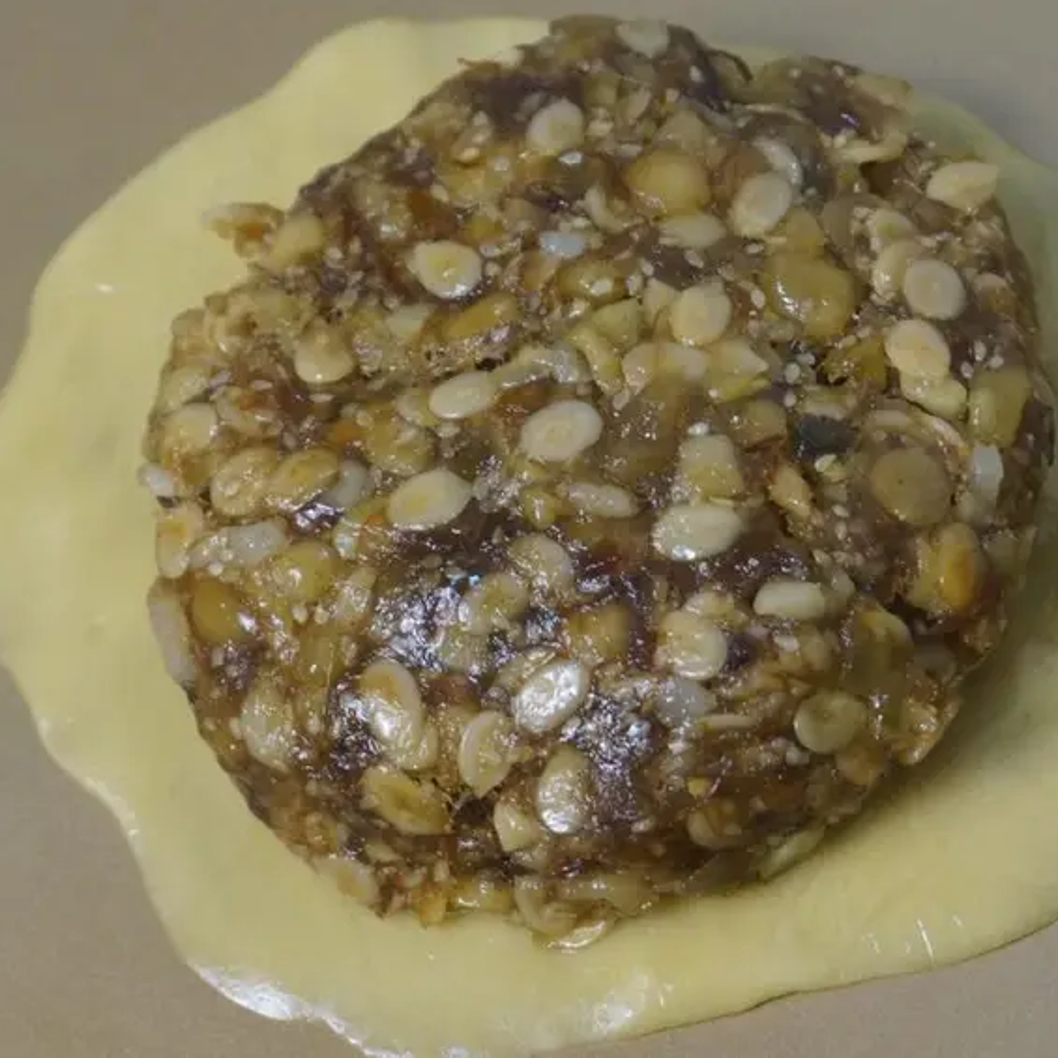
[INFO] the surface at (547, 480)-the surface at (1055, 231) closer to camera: surface at (547, 480)
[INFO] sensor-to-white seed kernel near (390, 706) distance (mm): 195
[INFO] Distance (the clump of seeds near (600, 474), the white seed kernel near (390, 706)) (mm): 25
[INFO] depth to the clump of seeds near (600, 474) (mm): 197
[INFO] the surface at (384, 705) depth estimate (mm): 195
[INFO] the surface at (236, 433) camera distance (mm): 207
